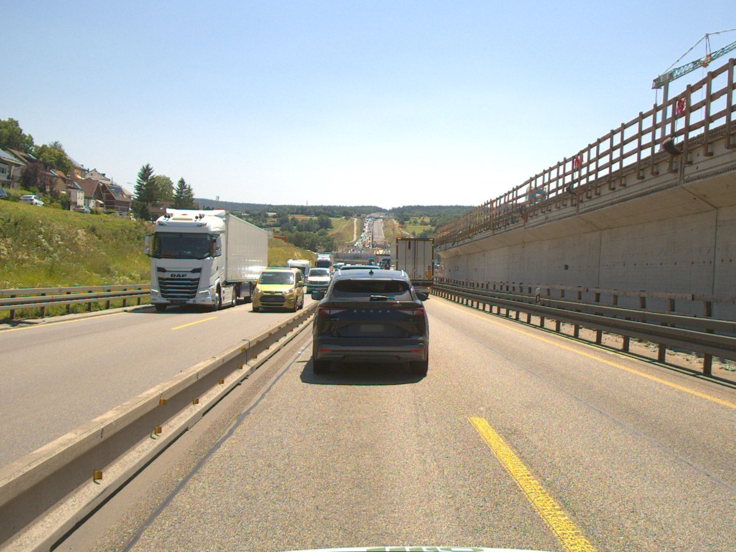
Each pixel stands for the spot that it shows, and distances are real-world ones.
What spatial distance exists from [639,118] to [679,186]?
3.54 metres

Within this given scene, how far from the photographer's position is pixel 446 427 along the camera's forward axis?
24.8 feet

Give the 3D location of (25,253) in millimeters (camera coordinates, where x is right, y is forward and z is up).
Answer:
(-21065, 46140, 1325)

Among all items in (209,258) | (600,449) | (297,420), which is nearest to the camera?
(600,449)

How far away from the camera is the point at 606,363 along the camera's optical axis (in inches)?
534

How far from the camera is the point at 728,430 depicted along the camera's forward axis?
7.42 metres

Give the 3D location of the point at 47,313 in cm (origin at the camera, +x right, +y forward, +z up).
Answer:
(-1026, 2403, -112)

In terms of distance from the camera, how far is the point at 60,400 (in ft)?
29.0

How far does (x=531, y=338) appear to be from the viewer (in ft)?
62.3

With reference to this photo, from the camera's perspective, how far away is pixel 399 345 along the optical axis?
10.6 metres

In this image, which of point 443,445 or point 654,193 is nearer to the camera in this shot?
point 443,445

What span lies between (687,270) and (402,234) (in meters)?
31.0

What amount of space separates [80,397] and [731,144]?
584 inches

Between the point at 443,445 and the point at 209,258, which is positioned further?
the point at 209,258

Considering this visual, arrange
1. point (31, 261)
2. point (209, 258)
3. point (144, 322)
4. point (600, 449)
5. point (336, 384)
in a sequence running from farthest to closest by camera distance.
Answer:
1. point (31, 261)
2. point (209, 258)
3. point (144, 322)
4. point (336, 384)
5. point (600, 449)

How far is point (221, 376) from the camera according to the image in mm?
9426

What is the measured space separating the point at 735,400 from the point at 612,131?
17.4 meters

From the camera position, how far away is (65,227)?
77767 millimetres

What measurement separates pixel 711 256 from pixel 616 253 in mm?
7897

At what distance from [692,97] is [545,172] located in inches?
624

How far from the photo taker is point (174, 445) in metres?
6.66

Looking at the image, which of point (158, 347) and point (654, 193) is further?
point (654, 193)

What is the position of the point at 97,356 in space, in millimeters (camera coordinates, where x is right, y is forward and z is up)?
(-4870, 13493, -1387)
